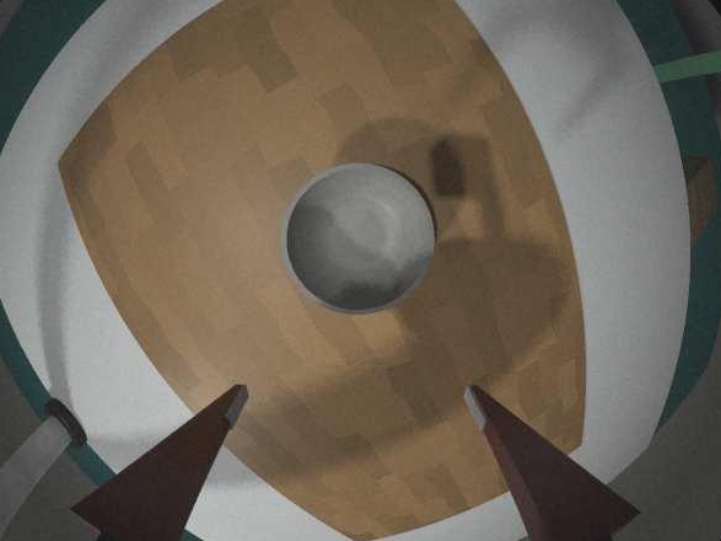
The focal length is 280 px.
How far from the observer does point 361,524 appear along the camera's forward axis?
260mm

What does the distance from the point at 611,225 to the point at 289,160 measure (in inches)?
10.69

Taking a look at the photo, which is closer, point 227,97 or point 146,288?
point 227,97

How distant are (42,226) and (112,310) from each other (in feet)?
0.465

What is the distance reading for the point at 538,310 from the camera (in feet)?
0.629

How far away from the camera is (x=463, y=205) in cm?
17.0

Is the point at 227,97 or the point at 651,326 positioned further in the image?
the point at 651,326

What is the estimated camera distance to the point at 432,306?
18.6 centimetres

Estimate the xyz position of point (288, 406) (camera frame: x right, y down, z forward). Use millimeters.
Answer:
(-58, 109, 202)

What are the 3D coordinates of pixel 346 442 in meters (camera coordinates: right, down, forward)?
(-0.011, 0.151, 0.214)

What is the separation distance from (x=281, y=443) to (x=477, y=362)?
184 mm

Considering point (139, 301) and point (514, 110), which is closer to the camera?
point (514, 110)

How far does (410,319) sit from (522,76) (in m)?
0.201

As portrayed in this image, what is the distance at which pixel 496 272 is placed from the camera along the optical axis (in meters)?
0.182

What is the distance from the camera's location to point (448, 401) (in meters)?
0.208

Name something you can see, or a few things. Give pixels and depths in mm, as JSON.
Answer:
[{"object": "bowl", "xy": [358, 239], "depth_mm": 168}]

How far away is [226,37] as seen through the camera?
0.432 ft

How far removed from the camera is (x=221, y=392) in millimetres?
197
